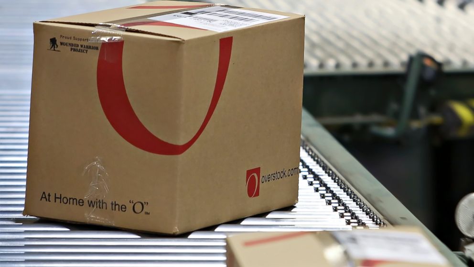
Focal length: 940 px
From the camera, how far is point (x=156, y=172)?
1.25 m

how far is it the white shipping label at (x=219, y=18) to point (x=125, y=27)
0.15 m

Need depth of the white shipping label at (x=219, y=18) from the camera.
1.33 m

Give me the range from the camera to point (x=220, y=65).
1.25 m

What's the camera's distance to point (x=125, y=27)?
1.25 m

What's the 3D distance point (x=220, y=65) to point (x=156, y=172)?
0.17 m

